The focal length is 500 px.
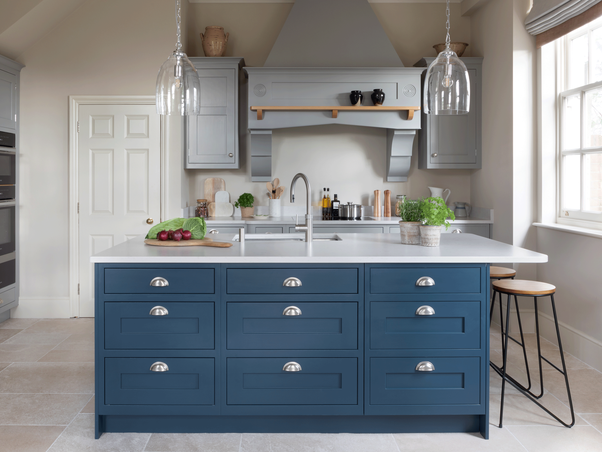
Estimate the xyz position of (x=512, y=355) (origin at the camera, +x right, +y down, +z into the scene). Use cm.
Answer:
(154, 94, 370)

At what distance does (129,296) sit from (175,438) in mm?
733

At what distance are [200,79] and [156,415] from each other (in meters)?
3.28

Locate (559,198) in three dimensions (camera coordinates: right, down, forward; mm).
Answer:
(2083, -224, 4112)

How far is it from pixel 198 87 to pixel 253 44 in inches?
119

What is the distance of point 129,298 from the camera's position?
2370 millimetres

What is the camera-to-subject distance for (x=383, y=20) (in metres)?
5.12

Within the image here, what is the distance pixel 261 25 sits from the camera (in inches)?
198

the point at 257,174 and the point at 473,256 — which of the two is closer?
the point at 473,256

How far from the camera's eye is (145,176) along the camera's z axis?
4650 millimetres

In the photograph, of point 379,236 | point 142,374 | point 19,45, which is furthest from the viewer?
point 19,45

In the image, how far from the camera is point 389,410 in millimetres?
2463

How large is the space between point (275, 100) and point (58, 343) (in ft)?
9.09

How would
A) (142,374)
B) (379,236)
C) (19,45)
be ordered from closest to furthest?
(142,374)
(379,236)
(19,45)

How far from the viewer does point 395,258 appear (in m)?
2.41

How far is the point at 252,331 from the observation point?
2410mm

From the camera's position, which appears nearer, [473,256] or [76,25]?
[473,256]

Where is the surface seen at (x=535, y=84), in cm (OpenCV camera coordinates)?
(193, -117, 420)

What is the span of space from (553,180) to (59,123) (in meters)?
4.38

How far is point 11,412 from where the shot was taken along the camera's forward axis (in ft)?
8.67

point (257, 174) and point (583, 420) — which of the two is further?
point (257, 174)

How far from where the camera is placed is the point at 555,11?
371 centimetres

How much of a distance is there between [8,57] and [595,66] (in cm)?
481
